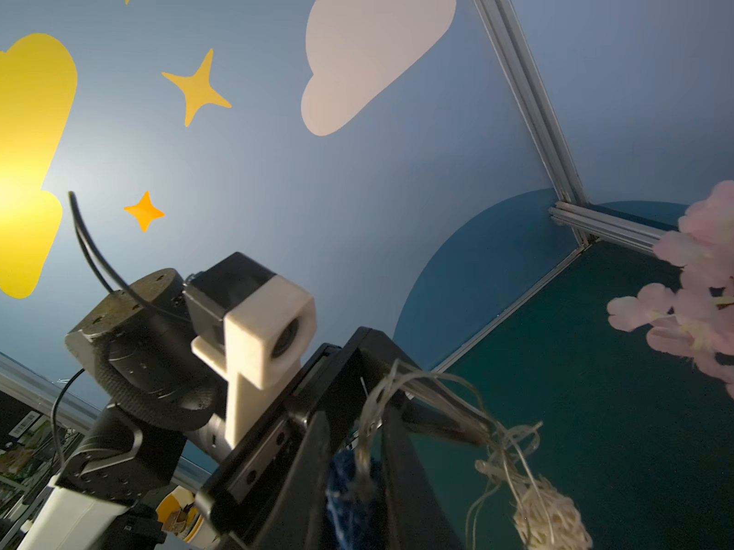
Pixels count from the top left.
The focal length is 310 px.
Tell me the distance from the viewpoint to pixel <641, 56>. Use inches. 15.5 in
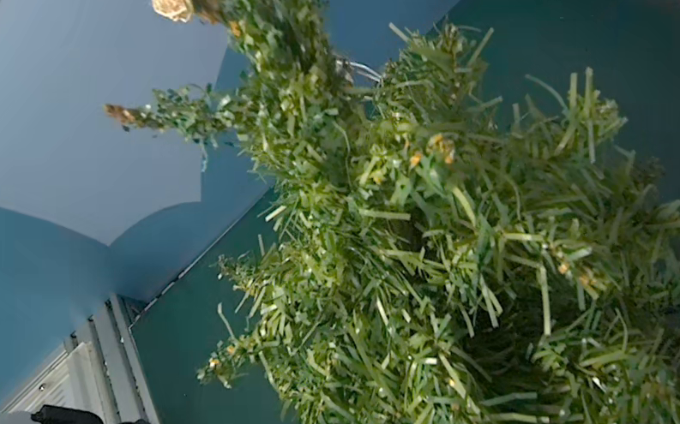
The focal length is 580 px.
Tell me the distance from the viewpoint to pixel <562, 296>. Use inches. 7.6 in
